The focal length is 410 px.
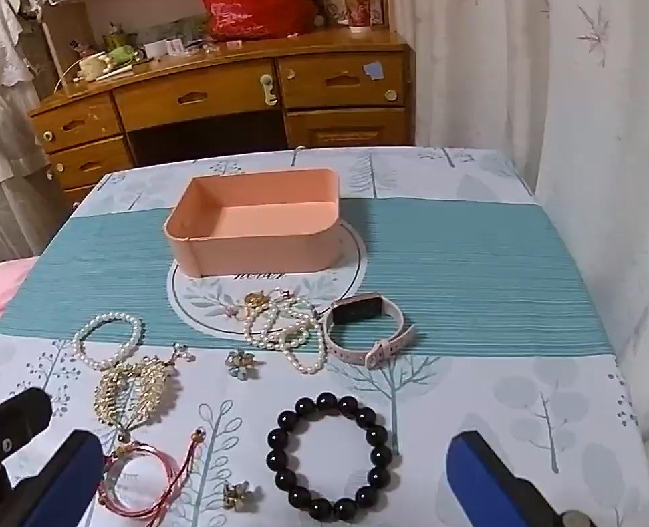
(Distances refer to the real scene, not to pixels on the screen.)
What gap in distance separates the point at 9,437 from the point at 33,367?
0.29 metres

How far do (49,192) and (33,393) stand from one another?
4.861 ft

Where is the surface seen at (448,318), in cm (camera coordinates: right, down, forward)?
(10.8, 4.5, 34.3)

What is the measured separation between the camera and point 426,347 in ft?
1.05

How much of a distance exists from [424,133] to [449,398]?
0.80 meters

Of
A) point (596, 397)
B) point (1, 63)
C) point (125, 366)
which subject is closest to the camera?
point (596, 397)

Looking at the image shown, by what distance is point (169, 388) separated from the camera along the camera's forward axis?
0.30 meters

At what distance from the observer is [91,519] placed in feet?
0.71

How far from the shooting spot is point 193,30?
1364mm

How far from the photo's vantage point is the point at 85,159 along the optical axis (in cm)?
115.7

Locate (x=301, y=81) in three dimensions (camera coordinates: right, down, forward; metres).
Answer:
(-0.049, -0.492, 1.025)

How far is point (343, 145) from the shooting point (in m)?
1.15

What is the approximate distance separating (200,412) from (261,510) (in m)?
0.09

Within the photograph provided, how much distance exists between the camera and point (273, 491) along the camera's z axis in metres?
0.24

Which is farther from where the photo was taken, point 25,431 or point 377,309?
point 377,309

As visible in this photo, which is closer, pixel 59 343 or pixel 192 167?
pixel 59 343

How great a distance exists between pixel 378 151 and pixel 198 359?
40.7 cm

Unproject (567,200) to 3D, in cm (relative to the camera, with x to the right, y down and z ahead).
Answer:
(27.4, -7.8, 40.1)

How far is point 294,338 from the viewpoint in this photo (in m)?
0.33

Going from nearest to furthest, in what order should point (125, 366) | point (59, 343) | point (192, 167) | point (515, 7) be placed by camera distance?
point (125, 366)
point (59, 343)
point (515, 7)
point (192, 167)

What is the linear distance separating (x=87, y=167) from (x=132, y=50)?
1.684 ft

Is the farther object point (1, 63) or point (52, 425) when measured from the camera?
point (1, 63)

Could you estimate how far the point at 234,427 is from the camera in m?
0.28
